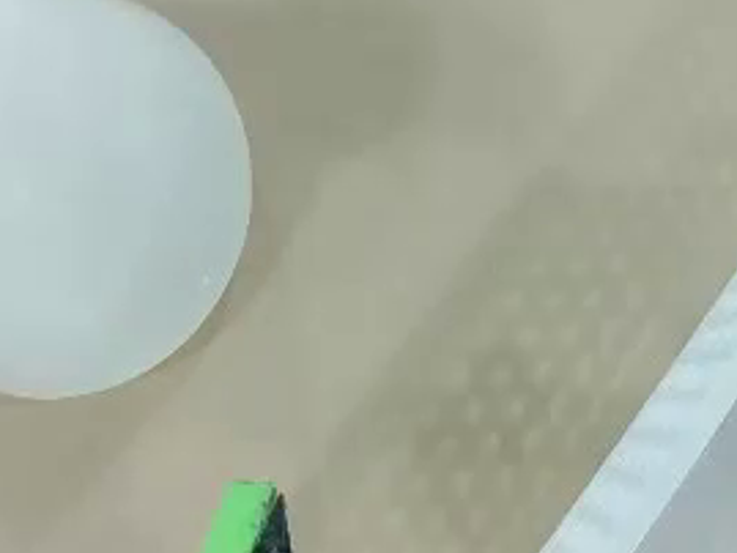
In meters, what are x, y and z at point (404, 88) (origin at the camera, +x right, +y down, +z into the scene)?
(0.009, -0.051, 0.266)

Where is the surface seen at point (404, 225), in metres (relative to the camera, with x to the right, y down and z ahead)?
(0.009, -0.013, 0.264)

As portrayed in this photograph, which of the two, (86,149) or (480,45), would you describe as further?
(480,45)

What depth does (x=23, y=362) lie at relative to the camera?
9.00 inches

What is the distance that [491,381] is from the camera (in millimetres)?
261

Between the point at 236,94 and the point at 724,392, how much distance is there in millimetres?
151

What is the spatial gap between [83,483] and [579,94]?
6.79 inches

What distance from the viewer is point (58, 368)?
237 mm

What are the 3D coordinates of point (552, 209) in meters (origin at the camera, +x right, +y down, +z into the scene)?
(0.049, -0.018, 0.264)

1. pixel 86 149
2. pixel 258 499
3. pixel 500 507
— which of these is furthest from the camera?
pixel 500 507

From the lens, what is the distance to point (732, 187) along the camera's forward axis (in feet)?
0.867

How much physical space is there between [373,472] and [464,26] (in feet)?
0.405

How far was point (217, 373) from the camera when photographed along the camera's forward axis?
0.857 feet

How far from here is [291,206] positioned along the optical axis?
264 millimetres

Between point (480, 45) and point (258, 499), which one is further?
point (480, 45)

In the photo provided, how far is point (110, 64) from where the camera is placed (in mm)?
177

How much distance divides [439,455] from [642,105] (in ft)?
0.366

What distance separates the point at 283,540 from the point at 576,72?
176 millimetres

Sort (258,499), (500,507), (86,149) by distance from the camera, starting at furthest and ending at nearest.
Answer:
(500,507)
(86,149)
(258,499)

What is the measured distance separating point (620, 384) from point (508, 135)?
0.244 ft

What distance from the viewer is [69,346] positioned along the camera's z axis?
225 millimetres

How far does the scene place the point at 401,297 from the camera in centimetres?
26.2
